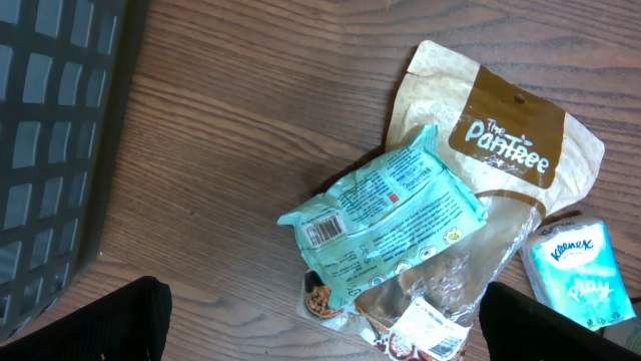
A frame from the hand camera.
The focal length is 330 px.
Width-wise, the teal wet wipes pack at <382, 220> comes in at 2.9 in.
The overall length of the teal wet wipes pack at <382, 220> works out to 4.5 in.
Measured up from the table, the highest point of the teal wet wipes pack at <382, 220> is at 2.0 in.
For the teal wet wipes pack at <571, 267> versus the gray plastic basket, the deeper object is the teal wet wipes pack.
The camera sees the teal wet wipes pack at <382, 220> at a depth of 8.6 in.
